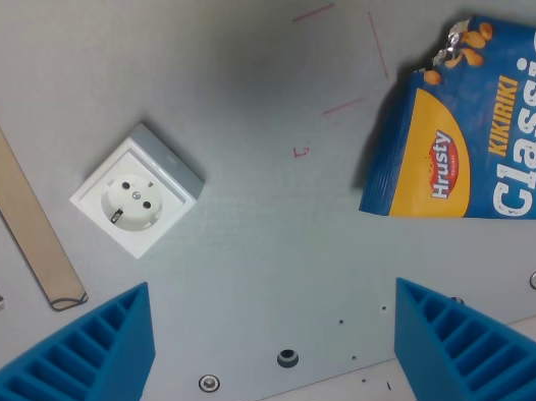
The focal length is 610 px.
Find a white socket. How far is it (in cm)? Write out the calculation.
Position in the image: (143, 188)
Edges: (105, 230), (174, 156)
Size in pixels = sqrt((174 - 105)^2 + (230 - 156)^2) = 101 px
Real size: about 5.6 cm
Distance = focal length * real size / size in pixels = 610 * 5.6 / 101 = 33.8 cm
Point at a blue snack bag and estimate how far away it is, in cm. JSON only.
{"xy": [484, 137], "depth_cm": 33.2}
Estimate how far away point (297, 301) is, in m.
0.387
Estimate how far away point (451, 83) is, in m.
0.324
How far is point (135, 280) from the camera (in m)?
0.378
